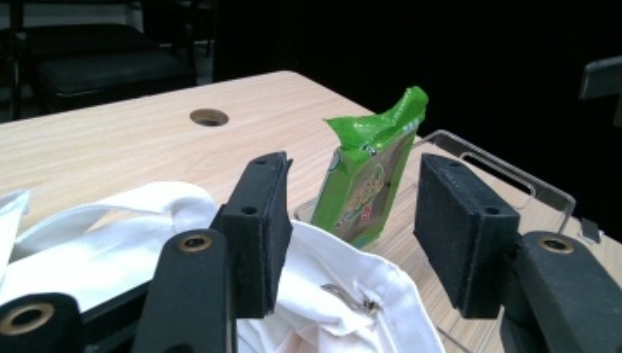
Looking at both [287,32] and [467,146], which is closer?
[467,146]

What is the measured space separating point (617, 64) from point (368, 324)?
0.23 metres

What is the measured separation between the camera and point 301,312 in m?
0.21

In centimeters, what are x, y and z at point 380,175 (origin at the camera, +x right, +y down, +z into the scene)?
(5.3, -0.1, 28.0)

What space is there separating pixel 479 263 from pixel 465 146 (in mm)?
357

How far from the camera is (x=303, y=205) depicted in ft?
1.29

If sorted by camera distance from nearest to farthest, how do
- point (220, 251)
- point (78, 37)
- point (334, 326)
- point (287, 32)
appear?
point (220, 251)
point (334, 326)
point (78, 37)
point (287, 32)

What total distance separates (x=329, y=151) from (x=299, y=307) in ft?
1.00

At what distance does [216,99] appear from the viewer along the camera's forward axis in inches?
21.61

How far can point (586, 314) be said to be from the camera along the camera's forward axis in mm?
56

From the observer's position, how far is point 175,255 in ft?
0.23

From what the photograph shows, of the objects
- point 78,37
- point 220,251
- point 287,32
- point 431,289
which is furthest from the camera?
point 287,32

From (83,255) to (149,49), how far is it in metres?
1.10

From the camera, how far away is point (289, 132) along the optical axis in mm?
515

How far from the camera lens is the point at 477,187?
9.2 centimetres

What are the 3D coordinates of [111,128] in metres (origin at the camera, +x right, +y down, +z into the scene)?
(-0.225, -0.054, 0.435)

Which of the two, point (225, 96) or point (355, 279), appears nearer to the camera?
point (355, 279)

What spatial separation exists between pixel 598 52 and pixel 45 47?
1.33 metres

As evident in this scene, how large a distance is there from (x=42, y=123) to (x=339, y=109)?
39.1 cm

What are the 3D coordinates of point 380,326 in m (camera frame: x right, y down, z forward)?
(0.039, 0.082, 0.202)

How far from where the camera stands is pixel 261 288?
0.08m

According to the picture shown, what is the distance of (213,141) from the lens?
1.500 ft
